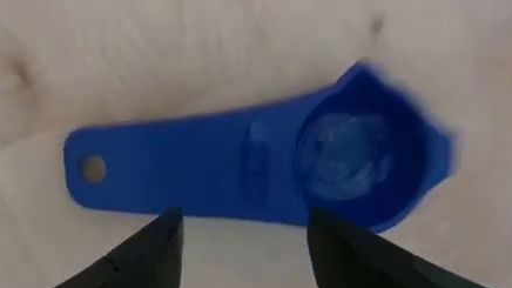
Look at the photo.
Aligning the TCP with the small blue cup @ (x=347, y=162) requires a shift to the right.
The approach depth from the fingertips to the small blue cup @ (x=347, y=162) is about 2.9 cm.
